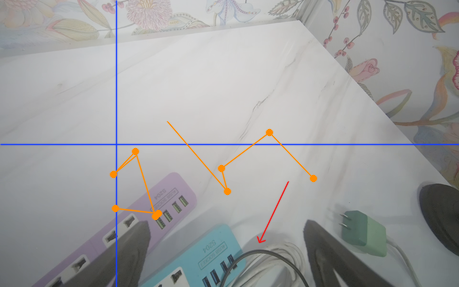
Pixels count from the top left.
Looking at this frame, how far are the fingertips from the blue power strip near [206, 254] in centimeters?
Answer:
My estimate: 10.1 centimeters.
